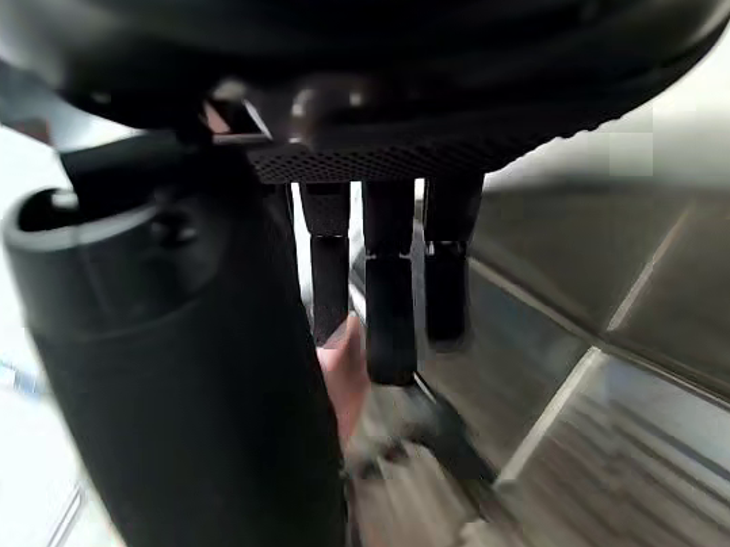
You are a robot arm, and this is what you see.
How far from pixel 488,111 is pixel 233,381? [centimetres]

The Euclidean distance from pixel 233,381 to pixel 488,111 measures 5.3 cm.

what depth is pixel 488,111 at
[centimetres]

The distance between the lens and pixel 488,111 is 6.2 cm.

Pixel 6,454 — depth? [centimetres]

Pixel 6,454 has a depth from the camera of 43.7 cm.

